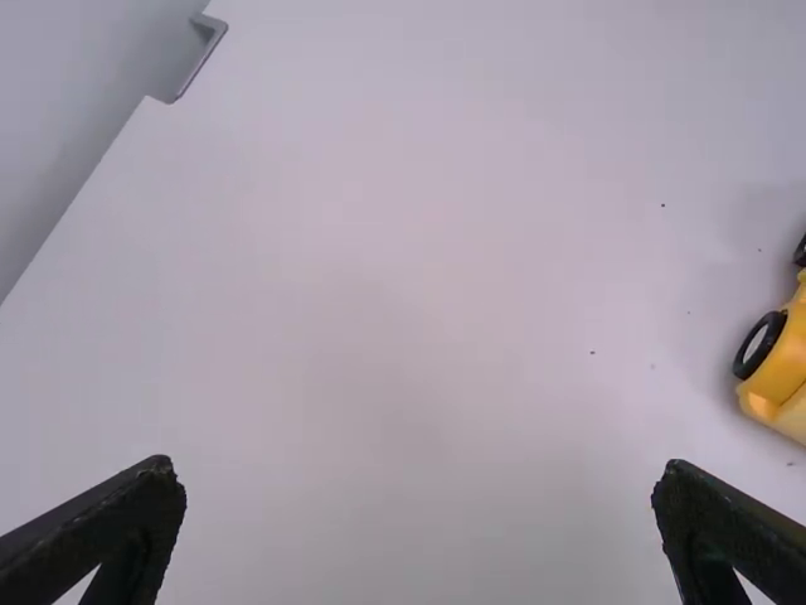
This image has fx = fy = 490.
Is 0.2 m more than the distance from the fingertips to the toy car? Reply YES or NO.
Answer:
YES
